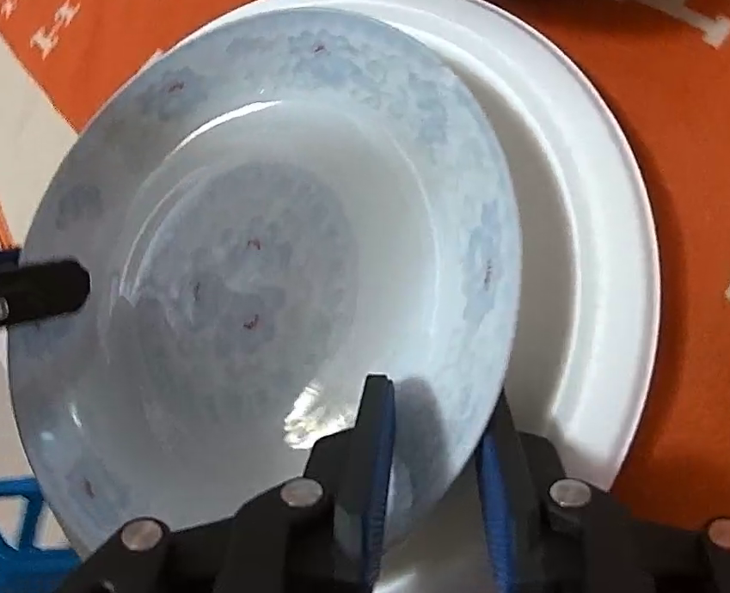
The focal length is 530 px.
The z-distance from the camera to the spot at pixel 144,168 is 18.4 centimetres.
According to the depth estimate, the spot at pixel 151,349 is 16.8 centimetres from the camera.
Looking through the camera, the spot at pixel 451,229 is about 13.0 centimetres away.
